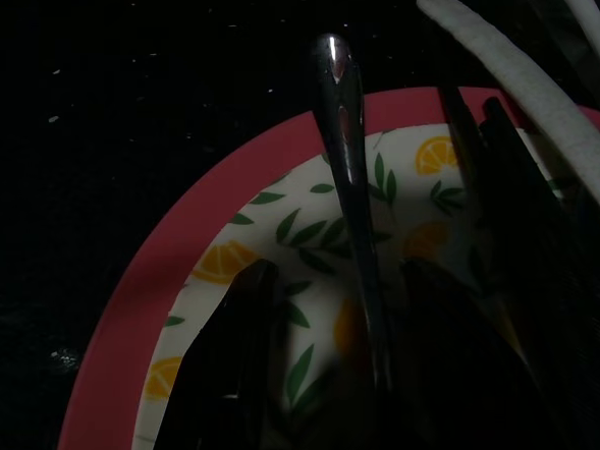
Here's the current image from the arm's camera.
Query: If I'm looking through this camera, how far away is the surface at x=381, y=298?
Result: 10.3 centimeters
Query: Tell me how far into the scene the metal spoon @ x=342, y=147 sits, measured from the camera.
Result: 12.7 centimeters
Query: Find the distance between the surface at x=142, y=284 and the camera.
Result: 11.2 centimeters
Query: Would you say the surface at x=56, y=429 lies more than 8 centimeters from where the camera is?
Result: yes
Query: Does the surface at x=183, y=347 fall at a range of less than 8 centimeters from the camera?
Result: no
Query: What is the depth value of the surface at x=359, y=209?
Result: 12.4 centimeters
